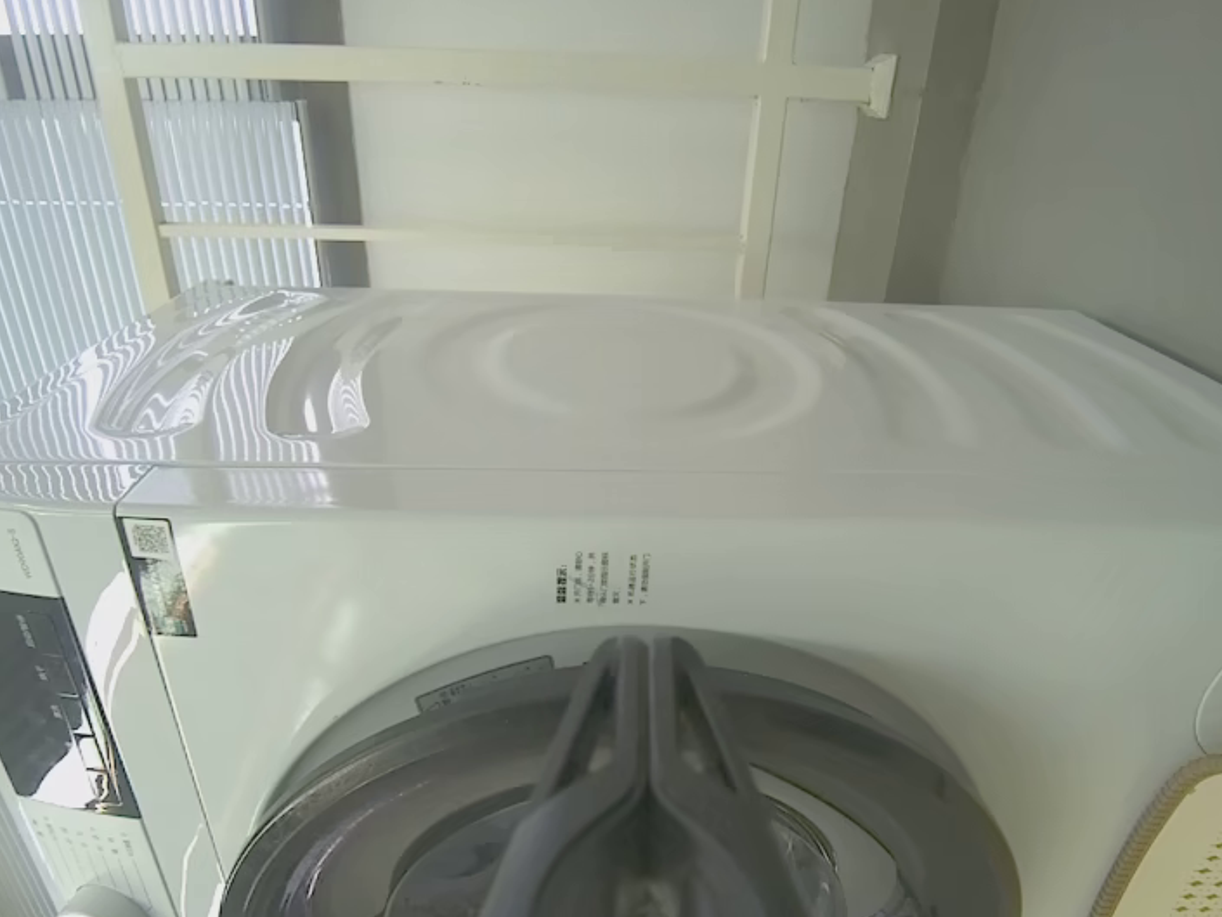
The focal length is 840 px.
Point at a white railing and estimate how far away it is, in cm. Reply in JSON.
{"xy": [767, 78], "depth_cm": 105.5}
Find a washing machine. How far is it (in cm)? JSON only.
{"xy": [1028, 578], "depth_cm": 42.2}
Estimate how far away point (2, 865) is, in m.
1.836
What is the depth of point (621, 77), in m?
1.033
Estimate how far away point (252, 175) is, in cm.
117.0
